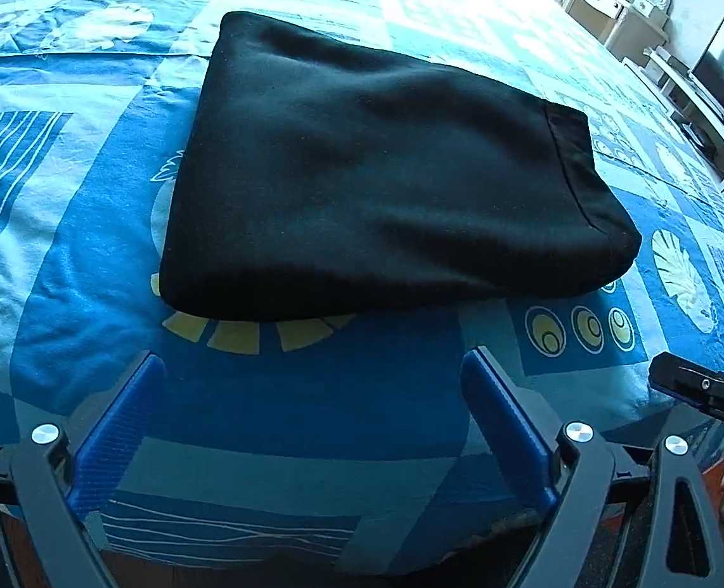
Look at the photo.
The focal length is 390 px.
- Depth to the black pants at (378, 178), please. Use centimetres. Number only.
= 18.3
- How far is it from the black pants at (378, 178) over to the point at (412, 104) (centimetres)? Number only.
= 7.3
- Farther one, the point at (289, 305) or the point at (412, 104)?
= point at (412, 104)
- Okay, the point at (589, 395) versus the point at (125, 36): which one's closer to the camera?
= point at (589, 395)
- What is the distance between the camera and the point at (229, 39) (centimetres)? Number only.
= 21.0
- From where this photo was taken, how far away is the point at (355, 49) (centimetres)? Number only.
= 23.5
